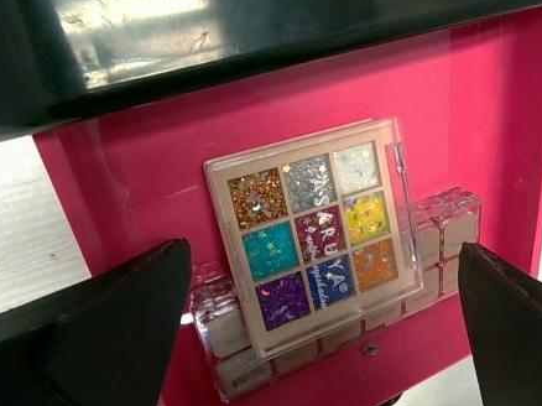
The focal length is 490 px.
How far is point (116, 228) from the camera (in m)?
0.146
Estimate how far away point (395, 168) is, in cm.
18.4
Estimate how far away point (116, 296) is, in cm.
10.3
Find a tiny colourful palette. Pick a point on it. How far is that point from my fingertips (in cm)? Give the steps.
Where the fingertips would meet: at (322, 251), depth ≈ 14.9 cm
Tiny colourful palette: at (317, 225), depth ≈ 17.4 cm
Ahead = object depth − fingertip depth = 17.4 − 14.9 = 2.5 cm
Right of the fingertips ≈ -0.3 cm
Down from the fingertips ≈ -0.6 cm
Total distance = √(ahead² + right² + down²) = √(2.5² + (-0.3)² + (-0.6)²) = 2.6 cm
